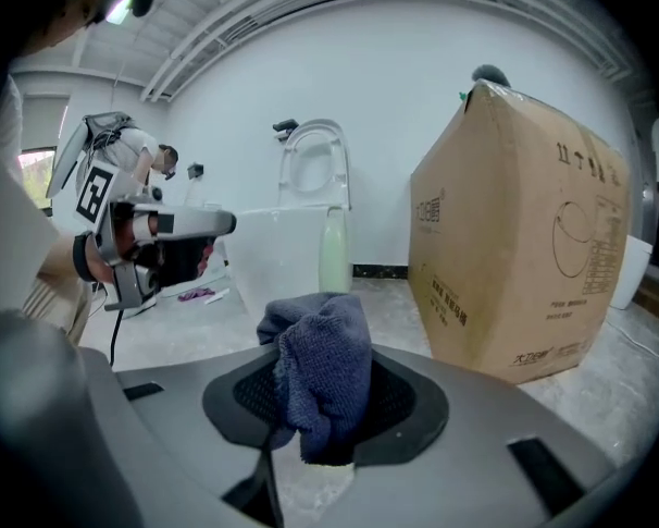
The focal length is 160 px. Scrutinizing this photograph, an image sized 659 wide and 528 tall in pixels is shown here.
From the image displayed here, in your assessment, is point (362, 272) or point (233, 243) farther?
point (362, 272)

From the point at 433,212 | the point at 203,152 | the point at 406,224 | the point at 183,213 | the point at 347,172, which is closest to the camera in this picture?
the point at 183,213

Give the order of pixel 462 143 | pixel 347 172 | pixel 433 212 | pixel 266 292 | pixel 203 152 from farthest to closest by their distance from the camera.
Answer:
pixel 203 152
pixel 347 172
pixel 433 212
pixel 266 292
pixel 462 143

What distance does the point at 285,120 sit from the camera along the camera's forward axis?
3.152ft

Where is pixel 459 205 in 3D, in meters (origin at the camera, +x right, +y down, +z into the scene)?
(0.296, -0.132, 0.305)

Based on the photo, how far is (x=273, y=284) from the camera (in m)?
0.407

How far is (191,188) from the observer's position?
1054 mm

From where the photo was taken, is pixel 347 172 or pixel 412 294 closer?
pixel 347 172

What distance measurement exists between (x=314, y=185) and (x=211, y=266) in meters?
1.057

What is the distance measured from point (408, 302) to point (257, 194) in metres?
1.295

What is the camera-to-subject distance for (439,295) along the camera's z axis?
43.3 centimetres

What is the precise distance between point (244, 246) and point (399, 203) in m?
0.917

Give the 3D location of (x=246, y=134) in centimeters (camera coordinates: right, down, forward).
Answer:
(-69.5, -108.3, 106.8)

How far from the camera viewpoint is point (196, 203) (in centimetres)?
103.6

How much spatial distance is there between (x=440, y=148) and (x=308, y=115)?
3.352 feet

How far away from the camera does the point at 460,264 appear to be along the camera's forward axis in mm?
317

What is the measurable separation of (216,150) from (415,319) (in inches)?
79.20

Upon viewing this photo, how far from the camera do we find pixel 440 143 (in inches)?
13.76

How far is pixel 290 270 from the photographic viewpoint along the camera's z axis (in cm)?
40.5

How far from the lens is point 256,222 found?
1.112 feet

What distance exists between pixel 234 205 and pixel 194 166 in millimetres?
703

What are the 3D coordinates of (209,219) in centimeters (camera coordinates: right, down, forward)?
(-11.9, -4.4, 13.8)

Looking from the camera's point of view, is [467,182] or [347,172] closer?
[467,182]
